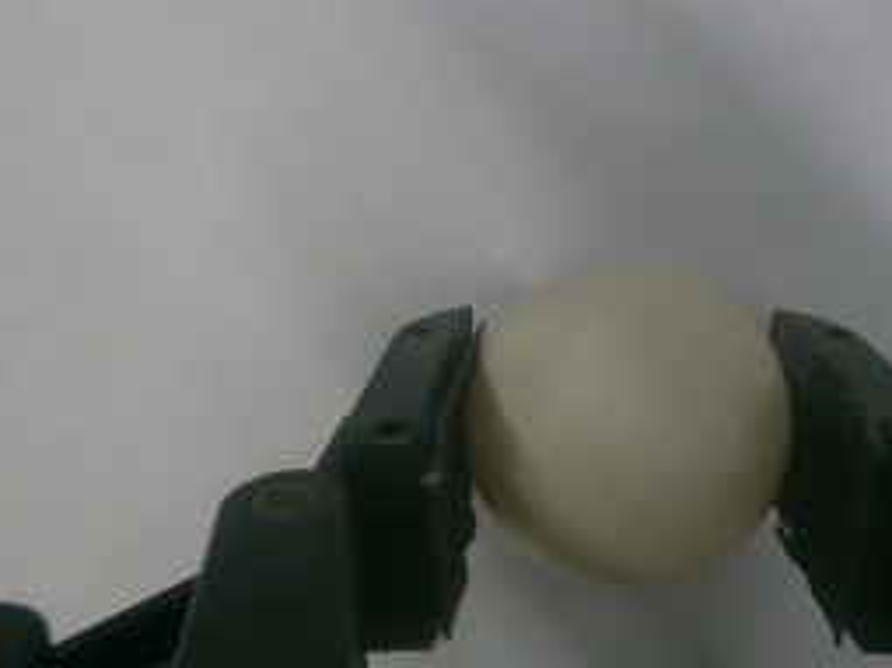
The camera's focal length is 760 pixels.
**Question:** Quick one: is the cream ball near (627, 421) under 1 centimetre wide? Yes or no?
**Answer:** no

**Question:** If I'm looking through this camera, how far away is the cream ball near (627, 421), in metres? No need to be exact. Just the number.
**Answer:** 0.07

